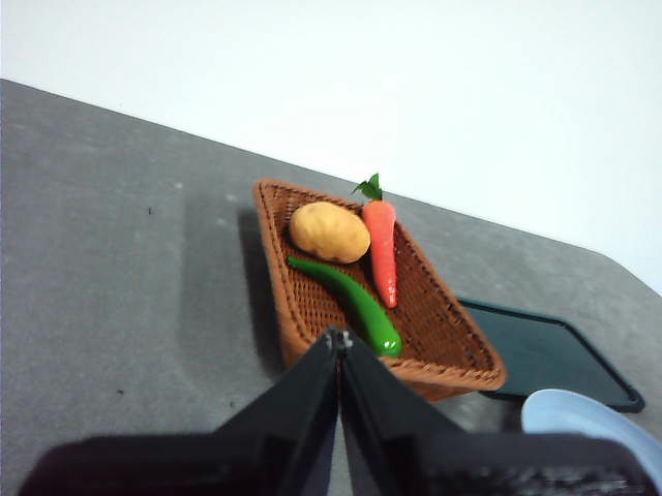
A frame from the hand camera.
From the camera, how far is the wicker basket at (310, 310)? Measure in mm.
About 436 mm.

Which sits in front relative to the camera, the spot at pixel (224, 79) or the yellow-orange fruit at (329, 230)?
The yellow-orange fruit at (329, 230) is closer to the camera.

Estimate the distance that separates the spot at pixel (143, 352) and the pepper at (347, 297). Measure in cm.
Estimated: 18.6 cm.

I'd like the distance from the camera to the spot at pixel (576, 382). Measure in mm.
About 546 mm.

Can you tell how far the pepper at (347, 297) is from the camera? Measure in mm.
Close to 445 mm.

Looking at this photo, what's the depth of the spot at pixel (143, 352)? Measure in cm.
About 33.0 cm from the camera.

